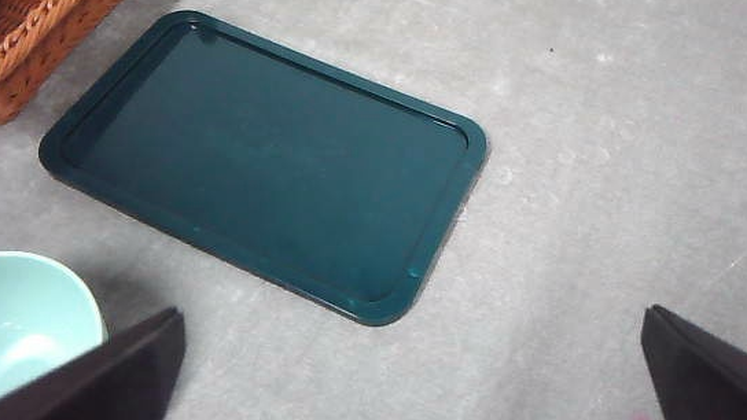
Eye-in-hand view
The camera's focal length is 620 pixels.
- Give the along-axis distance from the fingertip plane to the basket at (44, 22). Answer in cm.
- 30.2 cm
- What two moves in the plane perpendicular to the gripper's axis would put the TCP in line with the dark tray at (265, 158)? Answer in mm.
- left by 100 mm, then down by 67 mm
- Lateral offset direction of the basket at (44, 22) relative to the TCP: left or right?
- left
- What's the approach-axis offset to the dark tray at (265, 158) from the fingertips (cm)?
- 28.9 cm
